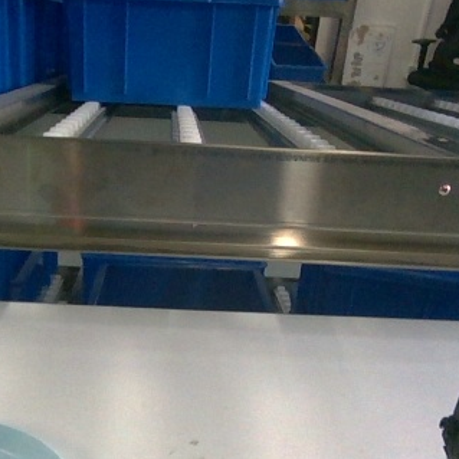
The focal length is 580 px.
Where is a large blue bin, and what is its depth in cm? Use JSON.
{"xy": [222, 32], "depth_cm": 91.2}
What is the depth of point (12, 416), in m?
0.446
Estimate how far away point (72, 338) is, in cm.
53.5
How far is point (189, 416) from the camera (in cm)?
46.0
